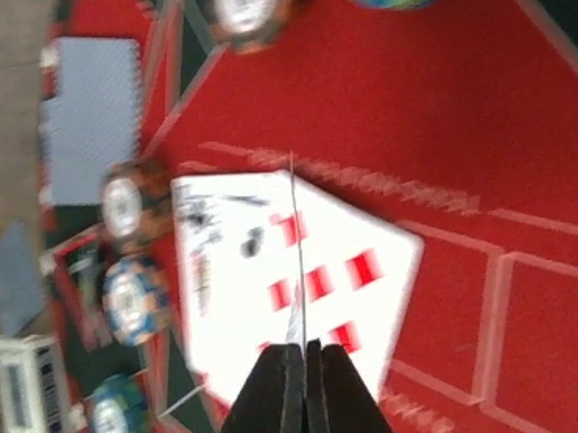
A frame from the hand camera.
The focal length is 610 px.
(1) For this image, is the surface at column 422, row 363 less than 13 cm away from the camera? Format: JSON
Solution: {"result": false}
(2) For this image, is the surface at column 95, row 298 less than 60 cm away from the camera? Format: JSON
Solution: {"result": true}
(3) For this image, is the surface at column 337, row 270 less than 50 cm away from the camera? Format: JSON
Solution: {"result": true}
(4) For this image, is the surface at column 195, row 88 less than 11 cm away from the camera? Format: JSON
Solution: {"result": false}
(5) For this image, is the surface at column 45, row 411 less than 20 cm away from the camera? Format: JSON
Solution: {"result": false}
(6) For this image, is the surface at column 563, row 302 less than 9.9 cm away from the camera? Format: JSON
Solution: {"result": false}
